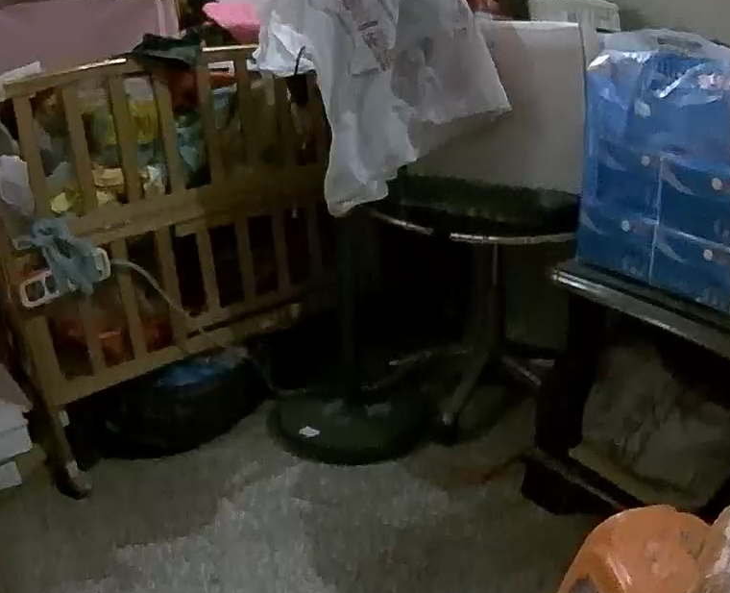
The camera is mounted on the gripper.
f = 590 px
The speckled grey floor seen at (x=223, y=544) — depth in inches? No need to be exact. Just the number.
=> 37
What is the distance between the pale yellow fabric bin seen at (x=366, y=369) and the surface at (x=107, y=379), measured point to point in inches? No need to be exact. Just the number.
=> No pale yellow fabric bin visible.
